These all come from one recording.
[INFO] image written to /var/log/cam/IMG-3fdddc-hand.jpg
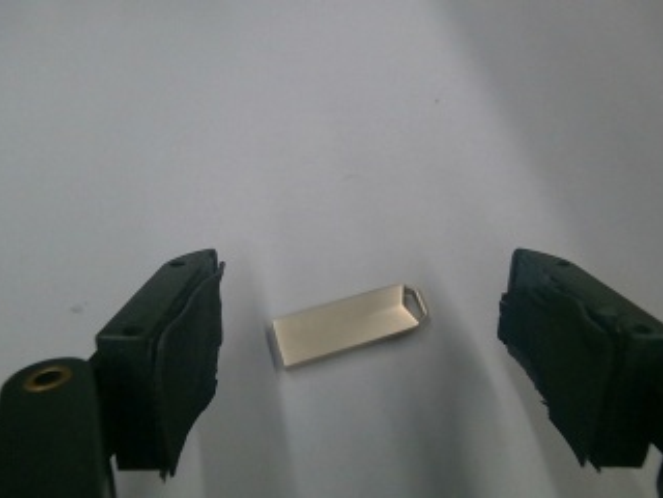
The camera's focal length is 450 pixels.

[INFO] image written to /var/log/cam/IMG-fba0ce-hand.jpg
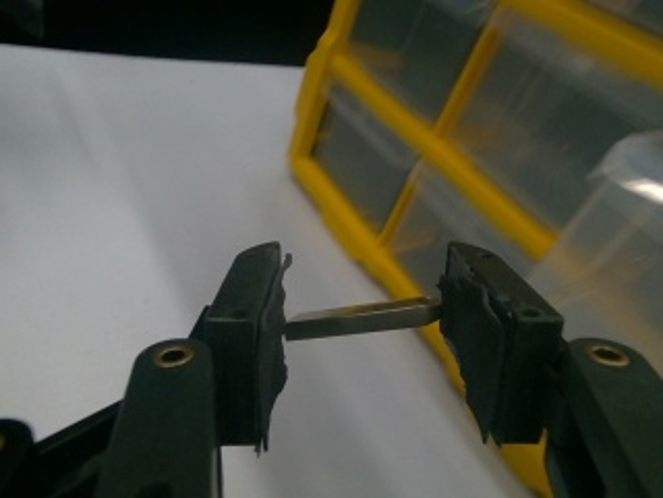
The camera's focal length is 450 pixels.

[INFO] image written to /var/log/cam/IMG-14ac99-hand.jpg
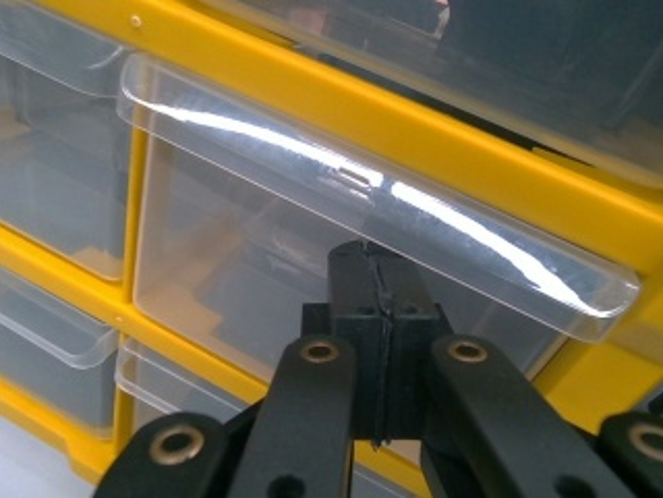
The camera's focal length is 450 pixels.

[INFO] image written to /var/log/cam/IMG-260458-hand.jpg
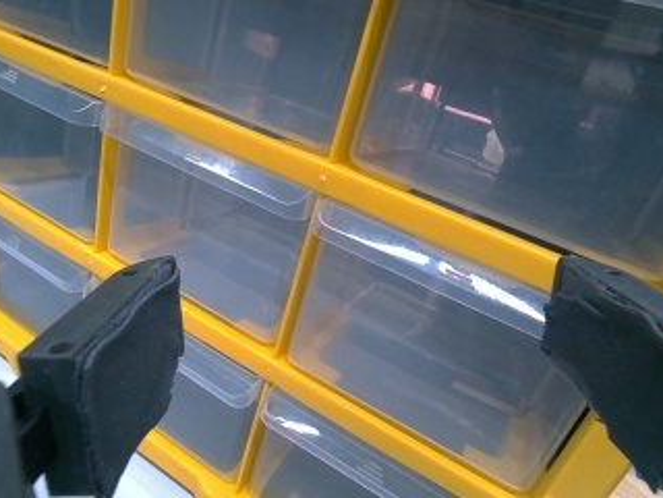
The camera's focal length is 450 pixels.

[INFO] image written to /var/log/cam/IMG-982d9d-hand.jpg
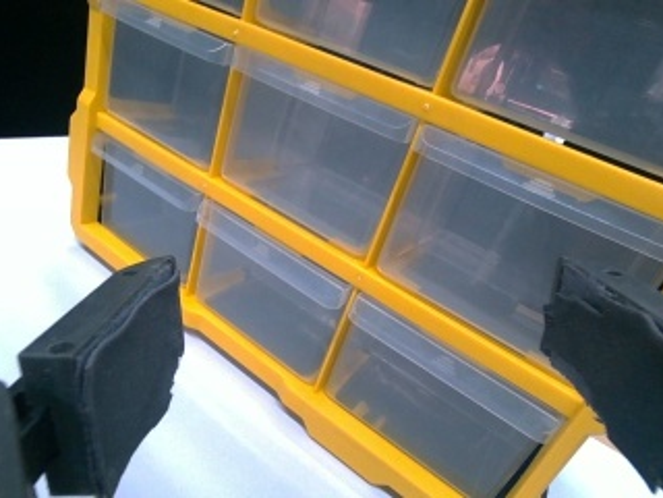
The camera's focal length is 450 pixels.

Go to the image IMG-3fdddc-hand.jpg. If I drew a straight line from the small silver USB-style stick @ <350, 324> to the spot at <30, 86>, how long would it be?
~13.1 cm.

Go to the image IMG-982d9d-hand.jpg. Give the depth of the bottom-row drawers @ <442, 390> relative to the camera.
~24.1 cm.

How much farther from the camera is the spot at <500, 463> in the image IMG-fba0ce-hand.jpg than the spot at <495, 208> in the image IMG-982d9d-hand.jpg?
6.8 cm.

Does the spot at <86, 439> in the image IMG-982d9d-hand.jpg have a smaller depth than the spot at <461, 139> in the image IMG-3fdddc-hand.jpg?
Yes.

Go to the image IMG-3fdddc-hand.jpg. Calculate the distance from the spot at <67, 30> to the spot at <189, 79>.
~5.1 cm.

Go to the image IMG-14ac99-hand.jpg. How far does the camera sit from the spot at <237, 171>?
~10.1 cm.

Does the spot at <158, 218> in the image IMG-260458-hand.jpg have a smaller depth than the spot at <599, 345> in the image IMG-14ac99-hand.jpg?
No.

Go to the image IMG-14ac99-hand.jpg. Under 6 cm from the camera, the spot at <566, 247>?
No.

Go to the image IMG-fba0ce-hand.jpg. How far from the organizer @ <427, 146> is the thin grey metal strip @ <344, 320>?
~21.9 cm.

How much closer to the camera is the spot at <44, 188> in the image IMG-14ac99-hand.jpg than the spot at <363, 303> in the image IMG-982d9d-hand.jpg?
10.4 cm.

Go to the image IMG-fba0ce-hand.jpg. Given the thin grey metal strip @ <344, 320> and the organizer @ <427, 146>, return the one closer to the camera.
The thin grey metal strip.

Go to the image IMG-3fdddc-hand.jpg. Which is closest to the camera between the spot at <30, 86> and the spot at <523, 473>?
The spot at <523, 473>.

